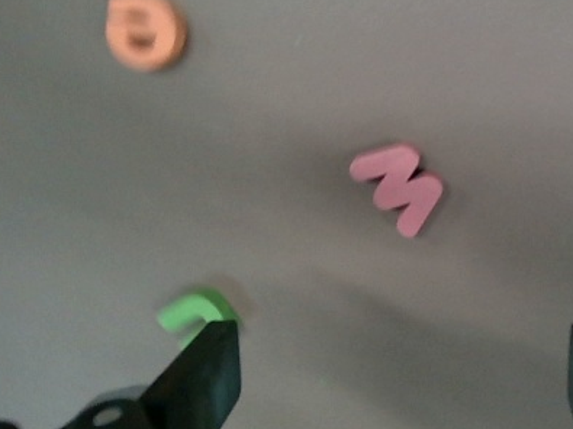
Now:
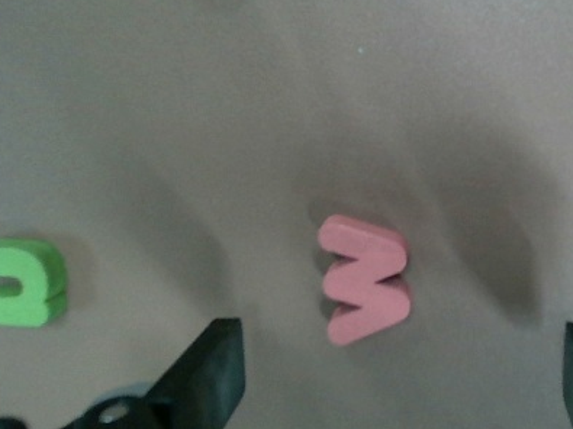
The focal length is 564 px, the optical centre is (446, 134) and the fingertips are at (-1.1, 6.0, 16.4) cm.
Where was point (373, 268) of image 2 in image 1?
[400, 173]
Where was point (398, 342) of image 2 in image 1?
[452, 212]
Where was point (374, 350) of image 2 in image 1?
[442, 226]
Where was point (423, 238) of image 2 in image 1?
[423, 134]
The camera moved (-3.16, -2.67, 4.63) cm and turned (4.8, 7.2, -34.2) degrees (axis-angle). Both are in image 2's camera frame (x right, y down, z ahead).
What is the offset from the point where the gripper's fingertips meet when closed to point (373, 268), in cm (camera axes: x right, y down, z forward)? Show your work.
In image 1: (400, 173)
Lens distortion: small
Corrected for the turn = (400, 173) rotated by (-4.8, -7.2, 34.2) degrees = (303, 165)
Shift in y = 165 - 268 = -103 px
Pixels from centre = 165 - 134 = 31 px
Depth = (focal length * move down - pixels from centre * move ahead) / shift = (564 * (-2.67) - 31 * 4.63) / (-103) = (-1505.88 - 143.53) / (-103) = -1649.41 / (-103) = 16.0 cm
Right of the camera = (x - centre x) * depth / focal length = (373 - 446) * 16.0 / 564 = -2.1 cm
Down from the camera = (y - centre y) * depth / focal length = (268 - 134) * 16.0 / 564 = 3.8 cm
From the fingertips = (right, down, depth) - fingertips = (-2.1, 3.8, 16.0) - (-1.1, 6.0, 16.4) = (-1.0, -2.2, -0.4) cm
Between the fingers? no
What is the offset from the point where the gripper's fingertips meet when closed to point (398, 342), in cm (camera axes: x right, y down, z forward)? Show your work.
In image 1: (452, 212)
Lens distortion: small
Corrected for the turn = (452, 212) rotated by (-4.8, -7.2, 34.2) degrees = (324, 228)
Shift in y = 228 - 342 = -114 px
Pixels from centre = 228 - 134 = 94 px
Depth = (focal length * move down - pixels from centre * move ahead) / shift = (564 * (-2.67) - 94 * 4.63) / (-114) = (-1505.88 - 435.22) / (-114) = -1941.1 / (-114) = 17.0 cm
Right of the camera = (x - centre x) * depth / focal length = (398 - 446) * 17.0 / 564 = -1.4 cm
Down from the camera = (y - centre y) * depth / focal length = (342 - 134) * 17.0 / 564 = 6.3 cm
From the fingertips = (right, down, depth) - fingertips = (-1.4, 6.3, 17.0) - (-1.1, 6.0, 16.4) = (-0.3, 0.3, 0.6) cm
Between the fingers? maybe
